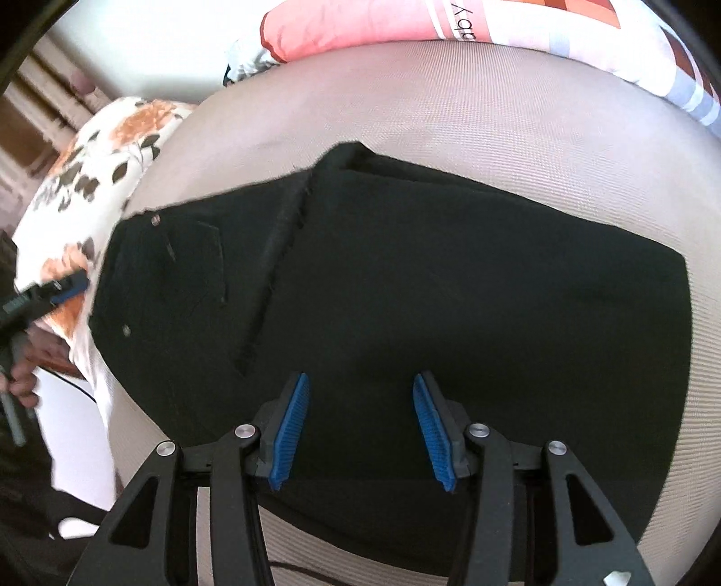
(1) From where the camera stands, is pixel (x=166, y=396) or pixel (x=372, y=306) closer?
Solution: Pixel (x=372, y=306)
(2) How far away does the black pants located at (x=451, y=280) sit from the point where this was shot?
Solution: 5.0 inches
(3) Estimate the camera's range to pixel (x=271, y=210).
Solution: 6.9 inches
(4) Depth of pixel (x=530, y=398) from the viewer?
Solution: 4.0 inches
